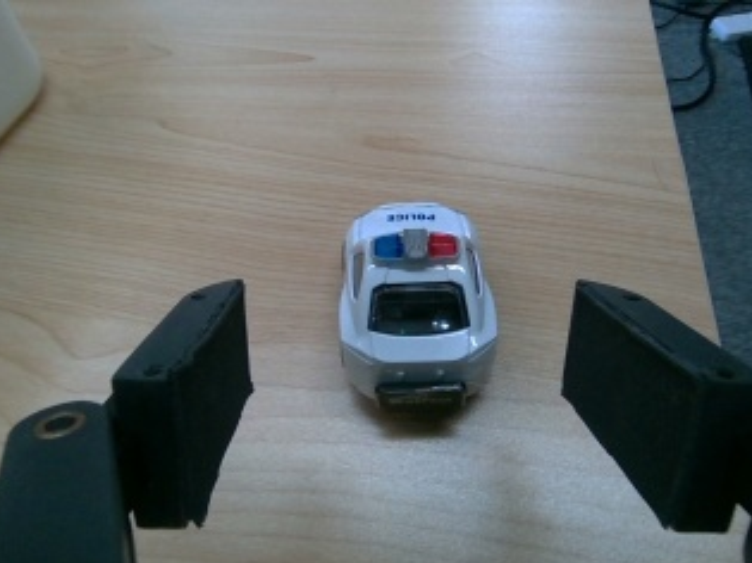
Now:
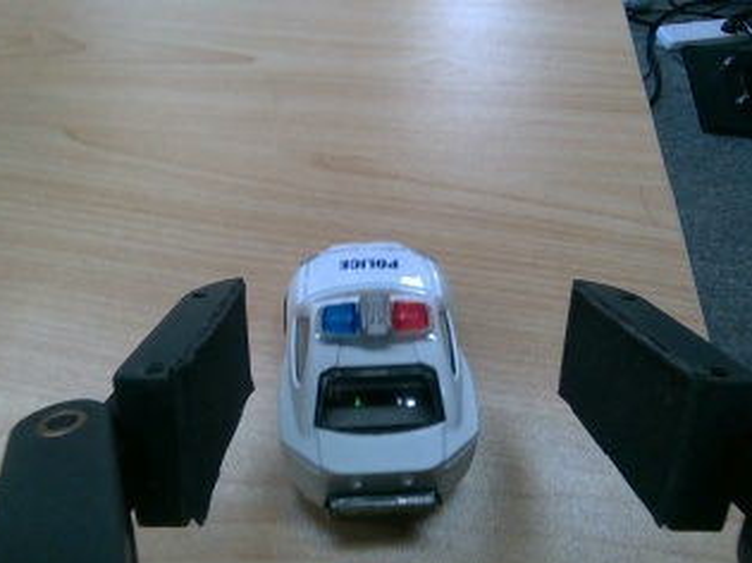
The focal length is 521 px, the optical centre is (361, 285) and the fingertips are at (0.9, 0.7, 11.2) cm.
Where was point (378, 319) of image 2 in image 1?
[417, 246]
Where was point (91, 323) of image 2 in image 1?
[186, 270]
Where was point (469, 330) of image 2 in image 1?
[495, 275]
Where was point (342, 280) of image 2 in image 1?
[389, 228]
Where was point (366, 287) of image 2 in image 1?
[408, 228]
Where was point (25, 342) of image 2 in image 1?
[136, 284]
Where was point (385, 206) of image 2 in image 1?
[426, 177]
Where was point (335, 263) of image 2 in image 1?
[383, 217]
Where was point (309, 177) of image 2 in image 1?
[361, 155]
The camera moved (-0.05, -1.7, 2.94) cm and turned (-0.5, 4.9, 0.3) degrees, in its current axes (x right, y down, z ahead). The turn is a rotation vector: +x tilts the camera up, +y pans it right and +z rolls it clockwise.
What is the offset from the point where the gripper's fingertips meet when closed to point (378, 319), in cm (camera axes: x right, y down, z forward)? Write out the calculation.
Match in image 1: (417, 246)
Lens distortion: small
Without the rotation = (417, 246) rotated by (0.5, -4.9, -0.3) degrees = (372, 241)
Parallax in y = 241 - 319 = -78 px
Pixels from centre = 241 - 285 = -44 px
Depth = (focal length · move down - pixels from centre · move ahead) / parallax = (521 · (-1.7) - (-44) · 2.94) / (-78) = (-885.7 - (-129.36)) / (-78) = -756.34 / (-78) = 9.7 cm
Right of the camera = (x - centre x) · depth / focal length = (378 - 361) · 9.7 / 521 = 0.3 cm
Down from the camera = (y - centre y) · depth / focal length = (319 - 285) · 9.7 / 521 = 0.6 cm
Offset = (right, down, depth) - fingertips = (0.3, 0.6, 9.7) - (0.9, 0.7, 11.2) = (-0.6, -0.1, -1.5) cm
Is that point where the fingertips would close? yes
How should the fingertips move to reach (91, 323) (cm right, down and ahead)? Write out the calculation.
Match in image 1: (186, 270)
Lens distortion: small
Without the rotation = (186, 270) rotated by (0.5, -4.9, -0.3) degrees = (135, 266)
Parallax in y = 266 - 323 = -57 px
Pixels from centre = 266 - 285 = -19 px
Depth = (focal length · move down - pixels from centre · move ahead) / parallax = (521 · (-1.7) - (-19) · 2.94) / (-57) = (-885.7 - (-55.86)) / (-57) = -829.84 / (-57) = 14.6 cm
Right of the camera = (x - centre x) · depth / focal length = (91 - 361) · 14.6 / 521 = -7.6 cm
Down from the camera = (y - centre y) · depth / focal length = (323 - 285) · 14.6 / 521 = 1.1 cm
Offset = (right, down, depth) - fingertips = (-7.6, 1.1, 14.6) - (0.9, 0.7, 11.2) = (-8.5, 0.4, 3.4) cm
Is that point where the fingertips would close? no
